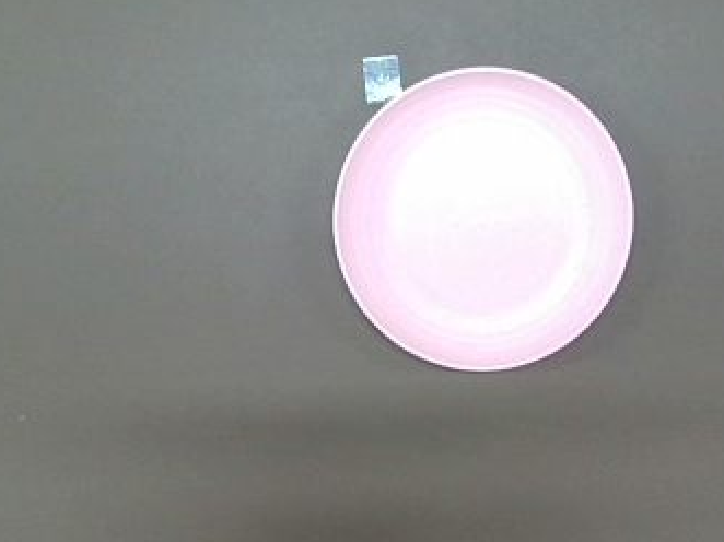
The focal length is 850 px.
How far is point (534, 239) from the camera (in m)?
0.579
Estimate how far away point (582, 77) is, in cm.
56.5
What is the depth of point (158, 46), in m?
0.559
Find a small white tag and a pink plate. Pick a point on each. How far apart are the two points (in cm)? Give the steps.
Small white tag: pixel (381, 73), depth ≈ 56.3 cm
Pink plate: pixel (484, 219), depth ≈ 57.6 cm
Gap in the image plane ≈ 11.8 cm
Depth gap = 57.6 - 56.3 = 1.3 cm
Total distance = √(gap in the image plane² + depth gap²) = √(11.8² + 1.3²) = 11.9 cm
